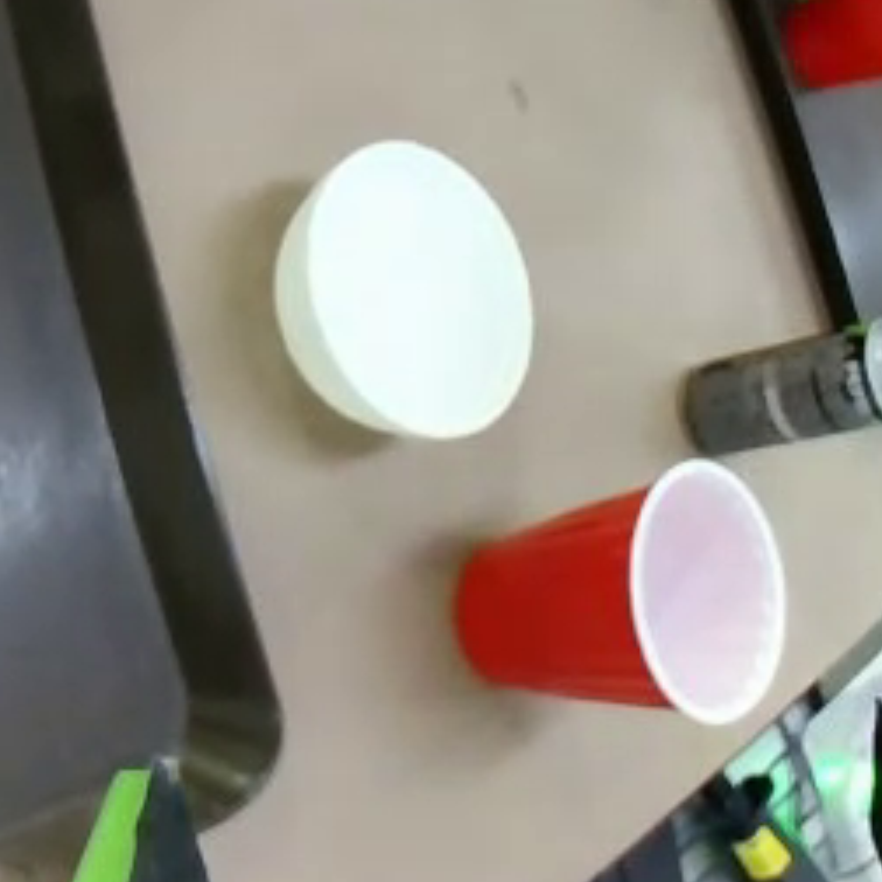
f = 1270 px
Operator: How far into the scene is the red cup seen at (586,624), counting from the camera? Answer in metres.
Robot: 0.442 m
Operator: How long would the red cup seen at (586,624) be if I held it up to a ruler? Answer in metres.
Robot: 0.122 m
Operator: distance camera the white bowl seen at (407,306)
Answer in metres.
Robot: 0.459 m
